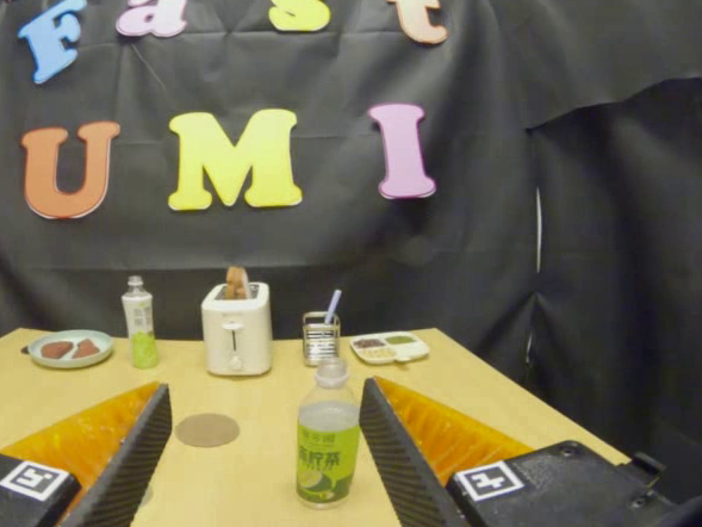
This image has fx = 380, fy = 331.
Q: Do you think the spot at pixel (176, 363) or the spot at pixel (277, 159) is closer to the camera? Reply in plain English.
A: The spot at pixel (176, 363), by the look of it.
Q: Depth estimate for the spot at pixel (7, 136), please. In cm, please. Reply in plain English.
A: Close to 73.9 cm.
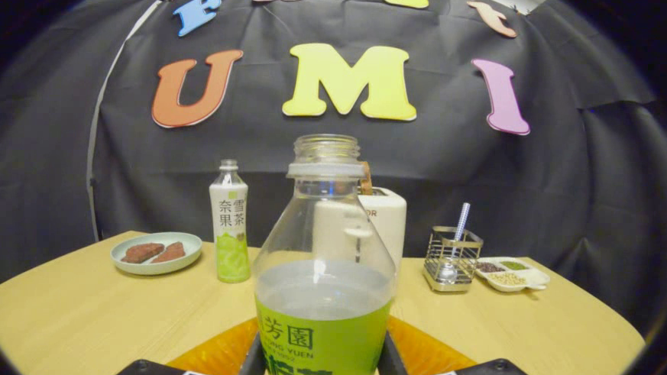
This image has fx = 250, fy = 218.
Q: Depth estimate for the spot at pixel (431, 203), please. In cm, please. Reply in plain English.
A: Close to 58.4 cm.
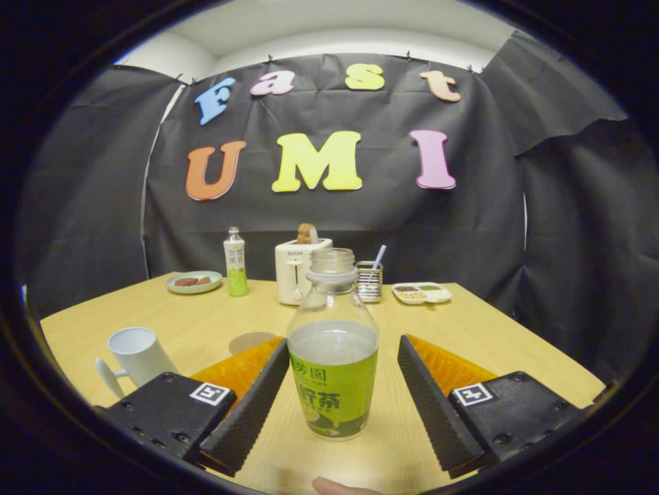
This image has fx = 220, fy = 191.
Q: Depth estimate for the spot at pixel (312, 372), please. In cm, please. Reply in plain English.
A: Close to 11.5 cm.
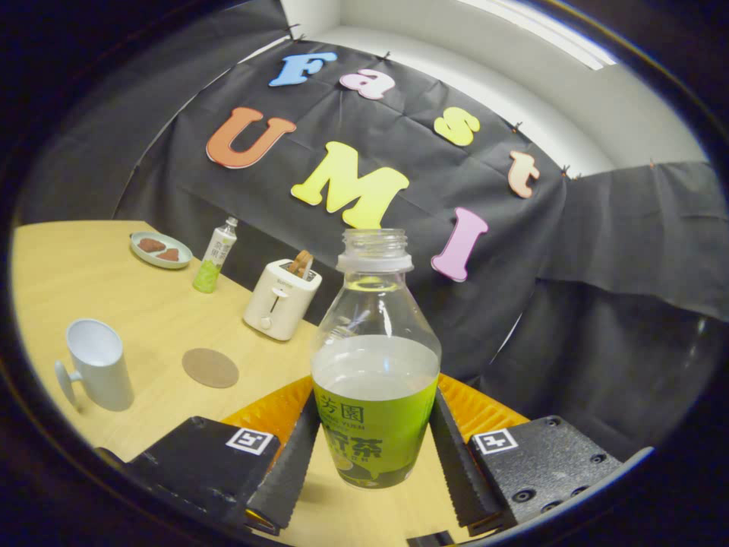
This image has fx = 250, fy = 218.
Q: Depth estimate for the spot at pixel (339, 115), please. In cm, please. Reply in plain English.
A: Close to 77.1 cm.
